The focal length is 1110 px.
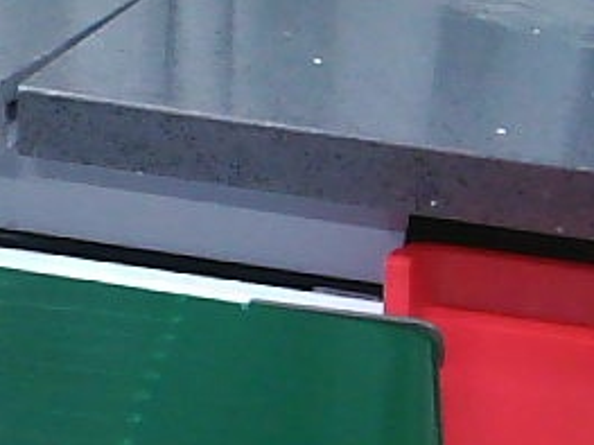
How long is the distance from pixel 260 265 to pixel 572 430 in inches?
8.04

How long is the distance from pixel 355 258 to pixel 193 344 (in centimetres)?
23.2

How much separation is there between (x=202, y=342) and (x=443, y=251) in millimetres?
231

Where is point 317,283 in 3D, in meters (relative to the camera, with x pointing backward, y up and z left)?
(-0.634, -0.035, -0.012)

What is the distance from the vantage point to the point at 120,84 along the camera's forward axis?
62.7 centimetres

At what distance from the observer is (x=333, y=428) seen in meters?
0.36

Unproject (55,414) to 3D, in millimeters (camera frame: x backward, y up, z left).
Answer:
(-349, -61, 77)

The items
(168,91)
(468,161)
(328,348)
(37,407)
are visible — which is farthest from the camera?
(168,91)

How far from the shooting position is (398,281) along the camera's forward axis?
1.874 feet

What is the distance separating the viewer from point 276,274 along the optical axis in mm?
636

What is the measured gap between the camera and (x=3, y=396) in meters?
0.36

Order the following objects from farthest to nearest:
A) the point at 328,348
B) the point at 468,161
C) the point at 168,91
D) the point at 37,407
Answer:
the point at 168,91 → the point at 468,161 → the point at 328,348 → the point at 37,407

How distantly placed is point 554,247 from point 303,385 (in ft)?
0.88

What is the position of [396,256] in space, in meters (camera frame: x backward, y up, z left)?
(-0.601, -0.018, -0.054)

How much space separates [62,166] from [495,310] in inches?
9.93

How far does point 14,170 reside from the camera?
62.1 centimetres

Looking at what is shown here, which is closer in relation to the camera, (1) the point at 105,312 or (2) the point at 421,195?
(1) the point at 105,312

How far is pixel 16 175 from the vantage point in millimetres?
622

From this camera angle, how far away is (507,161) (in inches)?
22.82

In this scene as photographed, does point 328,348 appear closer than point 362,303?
Yes

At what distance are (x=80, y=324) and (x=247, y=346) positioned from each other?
6.3cm

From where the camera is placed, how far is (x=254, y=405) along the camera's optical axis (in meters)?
0.37
